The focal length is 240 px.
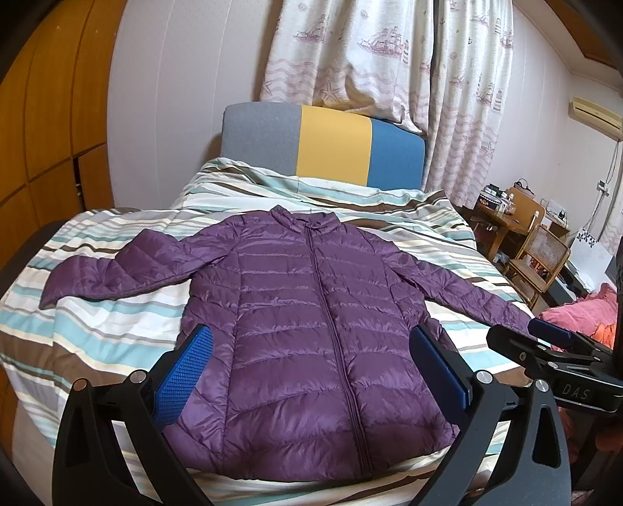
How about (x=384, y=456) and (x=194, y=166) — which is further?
(x=194, y=166)

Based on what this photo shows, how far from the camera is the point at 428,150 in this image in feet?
4.19

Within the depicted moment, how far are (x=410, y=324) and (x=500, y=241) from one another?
159.8 cm

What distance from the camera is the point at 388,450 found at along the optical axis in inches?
7.77

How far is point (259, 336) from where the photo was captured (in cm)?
31.9

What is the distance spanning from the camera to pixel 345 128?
1.11 m

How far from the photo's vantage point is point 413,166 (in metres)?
1.27

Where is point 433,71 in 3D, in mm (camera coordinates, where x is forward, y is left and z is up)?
(991, -751, 1158)

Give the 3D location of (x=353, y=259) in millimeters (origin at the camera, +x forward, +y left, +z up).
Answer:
(554, -97, 1)

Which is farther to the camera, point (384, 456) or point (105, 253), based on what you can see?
point (105, 253)

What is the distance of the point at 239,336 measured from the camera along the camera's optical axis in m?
0.31

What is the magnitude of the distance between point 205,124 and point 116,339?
4.500 feet

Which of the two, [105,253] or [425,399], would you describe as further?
[105,253]

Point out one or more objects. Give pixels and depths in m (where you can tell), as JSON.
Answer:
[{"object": "striped bed", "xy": [97, 327]}, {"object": "purple quilted puffer jacket", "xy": [312, 311], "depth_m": 0.384}]

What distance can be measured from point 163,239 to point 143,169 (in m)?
1.33

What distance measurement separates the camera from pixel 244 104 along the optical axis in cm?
100.5

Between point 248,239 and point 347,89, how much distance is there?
1094 mm

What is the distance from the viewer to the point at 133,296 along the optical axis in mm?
356
